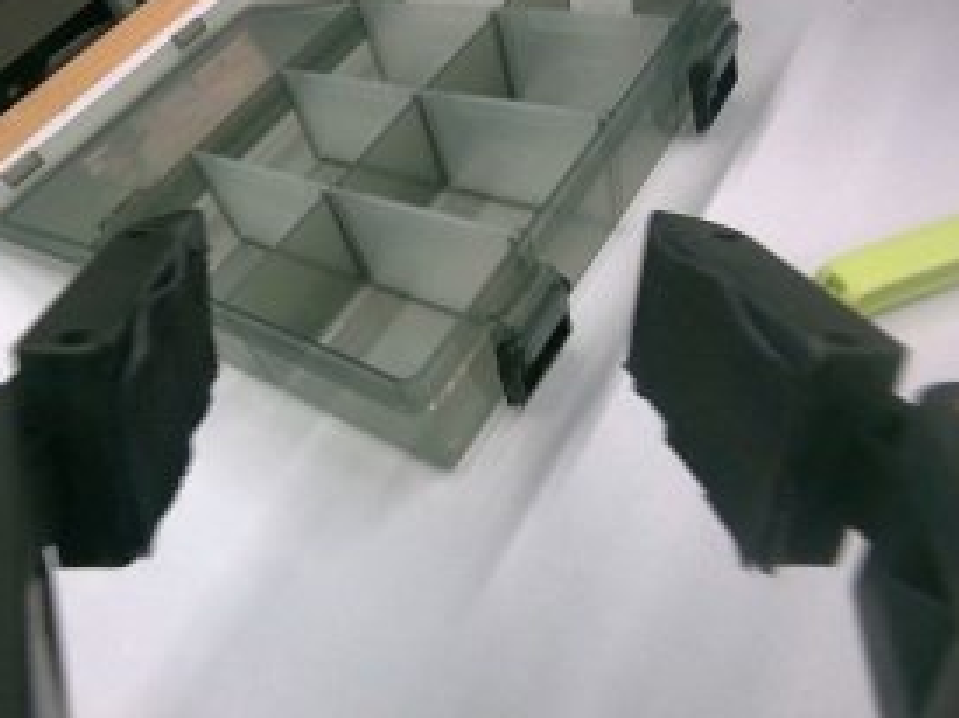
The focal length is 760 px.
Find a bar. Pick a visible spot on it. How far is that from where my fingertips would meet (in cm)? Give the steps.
Where the fingertips would meet: at (443, 341), depth ≈ 11.2 cm
Bar: at (946, 253), depth ≈ 18.1 cm
Forward = object depth − fingertip depth = 18.1 − 11.2 = 6.9 cm
Right of the fingertips ≈ 12.8 cm
Down from the fingertips ≈ -1.7 cm
Straight-line distance = √(forward² + right² + down²) = √(6.9² + 12.8² + (-1.7)²) = 14.6 cm
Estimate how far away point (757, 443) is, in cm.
8.1
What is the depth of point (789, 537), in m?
0.08
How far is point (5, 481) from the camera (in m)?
0.06
